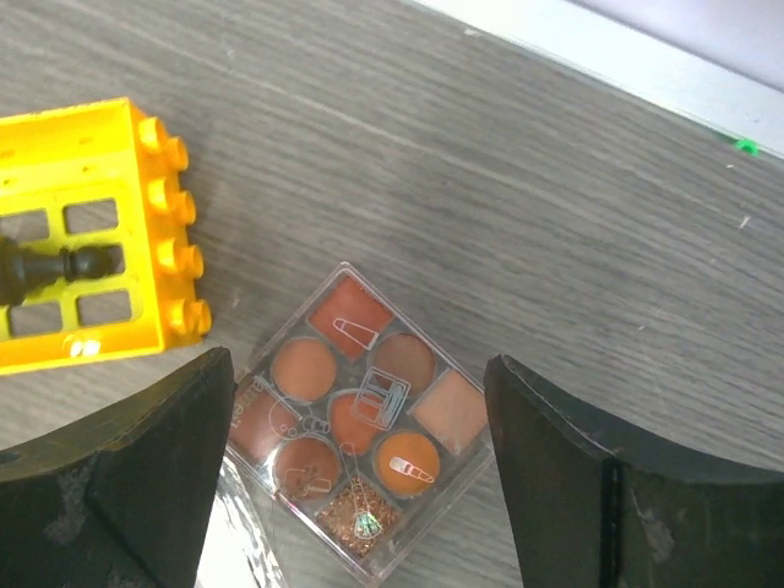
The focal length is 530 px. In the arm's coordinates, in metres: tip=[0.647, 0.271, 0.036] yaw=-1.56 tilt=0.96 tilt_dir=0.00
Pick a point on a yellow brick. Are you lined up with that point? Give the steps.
Yellow brick: pixel (27, 245)
Going straight down, the gripper lands at: (357, 363)
Error right in the image ≈ -0.101 m
Error up in the image ≈ 0.036 m
Image right, in the arm's axes = (cos(yaw), sin(yaw)) = (cos(-1.56), sin(-1.56)) = (0.011, -1.000)
Image up, in the arm's axes = (-sin(yaw), cos(yaw)) = (1.000, 0.011)
Move = error right × image right + error up × image up = -0.101 × (0.011, -1.000) + 0.036 × (1.000, 0.011) = (0.035, 0.101) m
New position = tip + move = (0.647, 0.271) + (0.035, 0.101) = (0.682, 0.372) m
Distance to move = √(0.035² + 0.101²) = 0.107 m
Lined up (within 0.02 m)? 0.107 ≥ 0.02, so no
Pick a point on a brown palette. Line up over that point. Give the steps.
Brown palette: pixel (360, 410)
Going straight down, the gripper lands at: (357, 363)
Error right in the image ≈ 0.001 m
Error up in the image ≈ -0.014 m
Image right, in the arm's axes = (cos(yaw), sin(yaw)) = (cos(-1.56), sin(-1.56)) = (0.011, -1.000)
Image up, in the arm's axes = (-sin(yaw), cos(yaw)) = (1.000, 0.011)
Move = error right × image right + error up × image up = 0.001 × (0.011, -1.000) + (-0.014) × (1.000, 0.011) = (-0.014, -0.001) m
New position = tip + move = (0.647, 0.271) + (-0.014, -0.001) = (0.633, 0.270) m
Distance to move = √((-0.014)² + (-0.001)²) = 0.014 m
Lined up before moving (within 0.02 m)? 0.014 < 0.02, so yes
